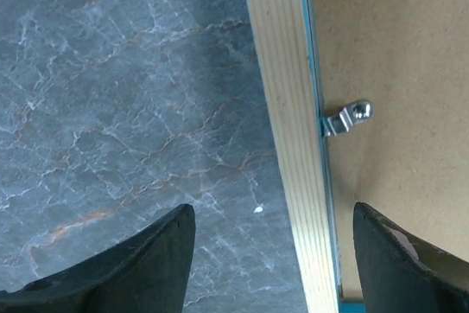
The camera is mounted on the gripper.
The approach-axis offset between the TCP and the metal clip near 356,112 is 2 cm.
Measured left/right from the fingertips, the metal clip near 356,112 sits 3 cm to the right.
